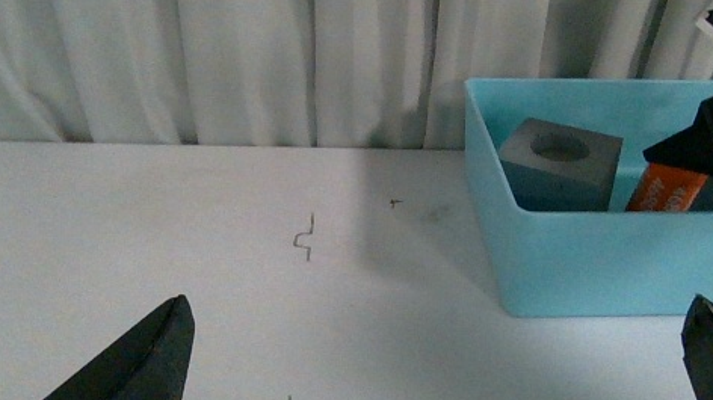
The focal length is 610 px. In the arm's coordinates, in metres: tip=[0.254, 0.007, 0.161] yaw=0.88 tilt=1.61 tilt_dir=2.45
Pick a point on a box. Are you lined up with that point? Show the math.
Box: at (561, 264)
Spot straight below the gripper: below the image
Gap right in the image ~ 0.133 m
Gap up in the image ~ 0.269 m
Image right, in the arm's axes = (cos(yaw), sin(yaw)) = (cos(0.88), sin(0.88)) = (0.637, 0.771)
Image up, in the arm's axes = (-sin(yaw), cos(yaw)) = (-0.771, 0.637)
Move = gap right * image right + gap up * image up = 0.133 * (0.637, 0.771) + 0.269 * (-0.771, 0.637) = (-0.123, 0.274) m
Target = tip + move = (0.254, 0.007) + (-0.123, 0.274) = (0.131, 0.281) m
Distance to move = sqrt((-0.123)**2 + 0.274**2) = 0.300 m
Lined up (within 0.02 m)? 0.300 >= 0.02, so no
